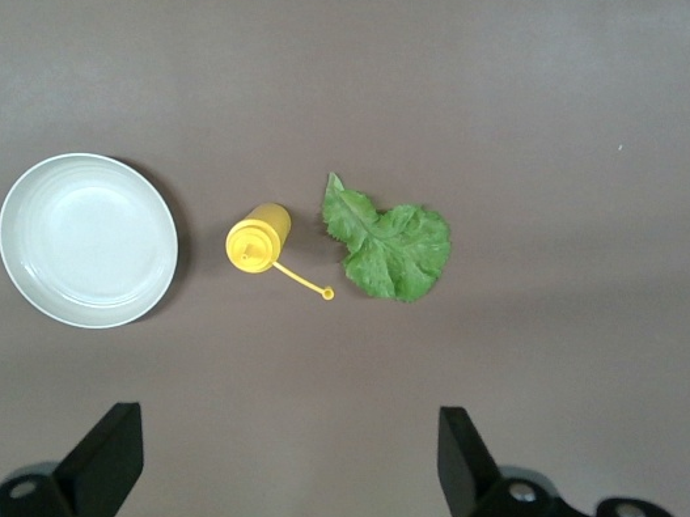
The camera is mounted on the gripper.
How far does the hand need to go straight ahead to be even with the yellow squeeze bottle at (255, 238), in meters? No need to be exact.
Looks like 0.27 m.

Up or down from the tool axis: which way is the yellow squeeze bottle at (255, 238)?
Go up.

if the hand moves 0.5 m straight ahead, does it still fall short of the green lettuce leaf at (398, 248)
no

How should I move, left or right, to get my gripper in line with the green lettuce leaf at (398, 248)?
Right!

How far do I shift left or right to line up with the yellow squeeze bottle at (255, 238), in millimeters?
From here, 47 mm to the left.

